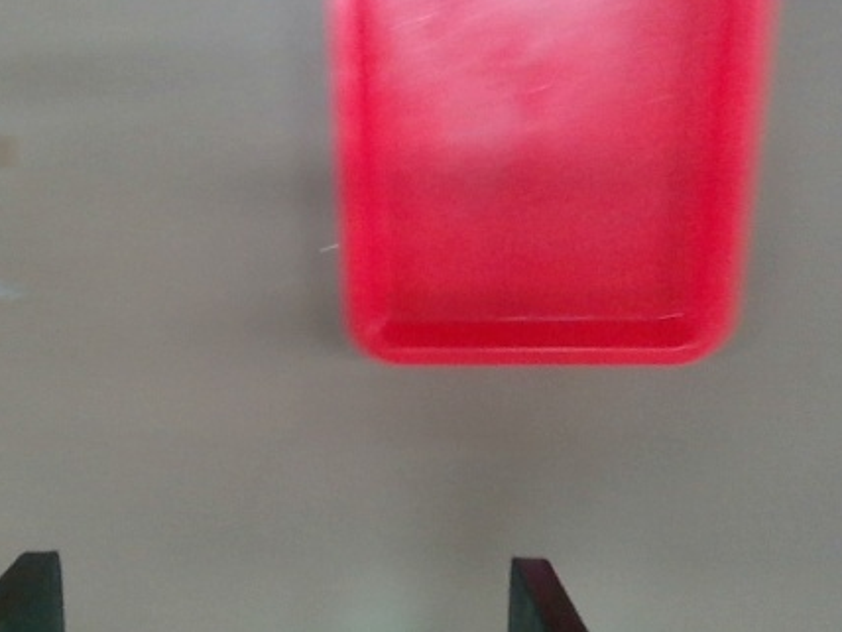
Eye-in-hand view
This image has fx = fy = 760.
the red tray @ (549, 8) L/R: Right.
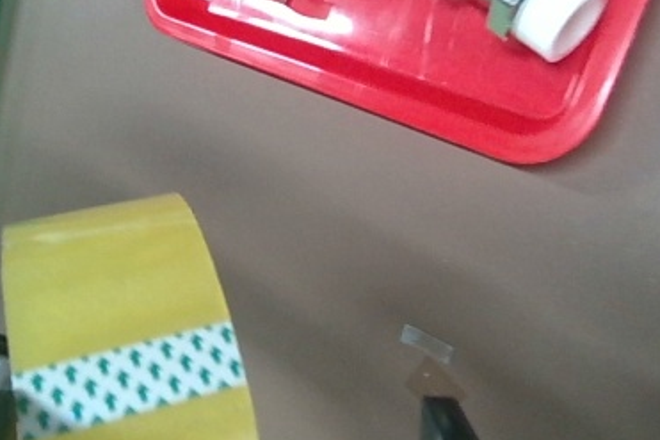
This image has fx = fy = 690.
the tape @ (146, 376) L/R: Left.
